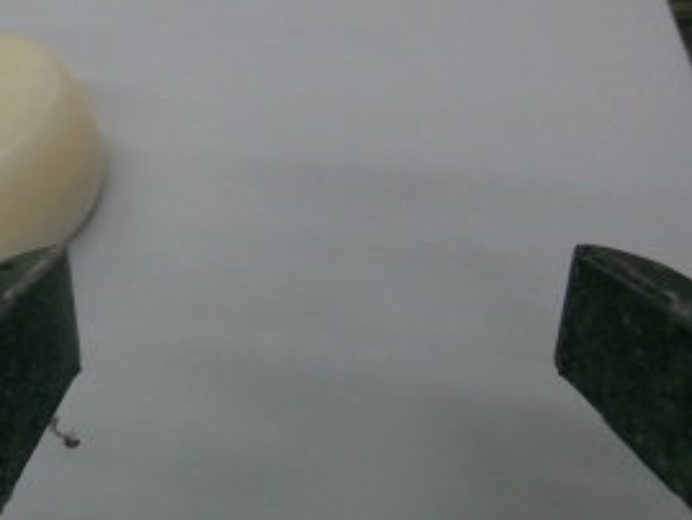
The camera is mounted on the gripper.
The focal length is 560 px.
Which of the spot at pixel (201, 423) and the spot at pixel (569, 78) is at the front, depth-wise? The spot at pixel (201, 423)
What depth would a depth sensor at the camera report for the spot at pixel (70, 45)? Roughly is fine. About 19 centimeters
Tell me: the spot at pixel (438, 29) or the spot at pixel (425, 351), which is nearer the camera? The spot at pixel (425, 351)
